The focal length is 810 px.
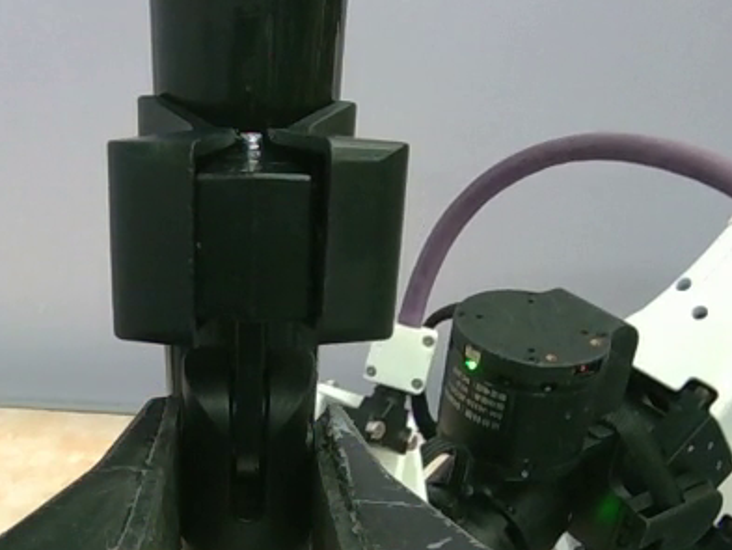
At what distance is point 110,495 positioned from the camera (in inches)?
3.71

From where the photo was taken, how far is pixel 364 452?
4.57 inches

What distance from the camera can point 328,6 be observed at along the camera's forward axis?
112 millimetres

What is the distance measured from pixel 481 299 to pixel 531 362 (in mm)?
44

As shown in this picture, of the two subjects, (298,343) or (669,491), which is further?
(669,491)

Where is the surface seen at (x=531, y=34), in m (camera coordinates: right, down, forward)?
(0.128, -0.191, 0.681)

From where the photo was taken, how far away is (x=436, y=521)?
9.2 cm

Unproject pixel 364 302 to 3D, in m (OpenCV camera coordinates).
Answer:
(-0.001, 0.004, 0.107)

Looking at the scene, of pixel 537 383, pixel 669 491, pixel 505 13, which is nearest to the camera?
pixel 537 383

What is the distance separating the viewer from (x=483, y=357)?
11.55 inches

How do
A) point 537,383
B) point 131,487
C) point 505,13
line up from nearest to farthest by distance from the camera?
point 131,487, point 537,383, point 505,13

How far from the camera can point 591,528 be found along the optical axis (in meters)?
0.356

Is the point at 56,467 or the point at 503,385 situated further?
the point at 56,467

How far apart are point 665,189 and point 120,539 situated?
72.8 centimetres

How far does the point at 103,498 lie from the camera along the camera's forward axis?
92 mm

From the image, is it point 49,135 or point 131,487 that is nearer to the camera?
point 131,487

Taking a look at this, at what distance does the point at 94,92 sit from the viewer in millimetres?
689

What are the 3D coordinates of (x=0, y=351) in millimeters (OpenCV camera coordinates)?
(-389, 81, 809)

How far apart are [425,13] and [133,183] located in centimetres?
60.9

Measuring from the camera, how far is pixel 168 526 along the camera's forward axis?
0.329 ft

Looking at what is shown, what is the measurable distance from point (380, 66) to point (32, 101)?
307mm

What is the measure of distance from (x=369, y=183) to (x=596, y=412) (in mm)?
250

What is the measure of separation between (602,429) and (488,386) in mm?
75
